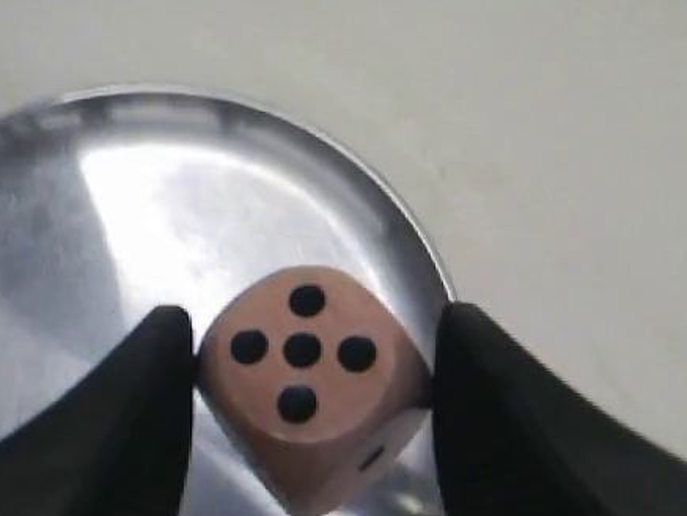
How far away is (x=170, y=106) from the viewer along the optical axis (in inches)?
12.69

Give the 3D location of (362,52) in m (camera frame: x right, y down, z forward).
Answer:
(0.009, -0.094, 0.349)

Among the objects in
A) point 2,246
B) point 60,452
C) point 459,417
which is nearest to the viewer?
point 60,452

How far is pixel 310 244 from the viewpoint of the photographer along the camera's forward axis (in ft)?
1.045

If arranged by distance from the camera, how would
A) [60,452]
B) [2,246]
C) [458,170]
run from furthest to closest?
[458,170], [2,246], [60,452]

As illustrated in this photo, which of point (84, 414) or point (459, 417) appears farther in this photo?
point (459, 417)

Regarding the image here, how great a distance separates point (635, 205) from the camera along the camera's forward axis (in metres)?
0.341

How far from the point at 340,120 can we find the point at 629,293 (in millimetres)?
140

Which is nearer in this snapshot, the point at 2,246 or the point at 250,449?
the point at 250,449

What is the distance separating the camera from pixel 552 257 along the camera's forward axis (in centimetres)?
33.3

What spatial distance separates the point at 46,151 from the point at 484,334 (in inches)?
10.18

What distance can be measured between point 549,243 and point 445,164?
0.054 m

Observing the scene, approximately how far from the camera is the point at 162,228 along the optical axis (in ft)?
1.037

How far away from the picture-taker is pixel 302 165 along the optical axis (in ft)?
1.060

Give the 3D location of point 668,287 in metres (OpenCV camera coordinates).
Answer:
(0.133, 0.011, 0.334)

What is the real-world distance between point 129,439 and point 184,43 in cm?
28.8

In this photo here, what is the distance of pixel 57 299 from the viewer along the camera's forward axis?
308 mm

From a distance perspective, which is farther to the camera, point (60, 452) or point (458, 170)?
point (458, 170)

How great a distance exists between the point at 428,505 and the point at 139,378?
0.042 metres

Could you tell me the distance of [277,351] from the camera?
10.0cm

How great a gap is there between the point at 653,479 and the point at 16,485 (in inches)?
2.25

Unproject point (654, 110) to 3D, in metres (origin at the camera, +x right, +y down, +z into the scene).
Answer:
(0.138, -0.066, 0.352)

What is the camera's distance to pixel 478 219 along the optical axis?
13.17 inches
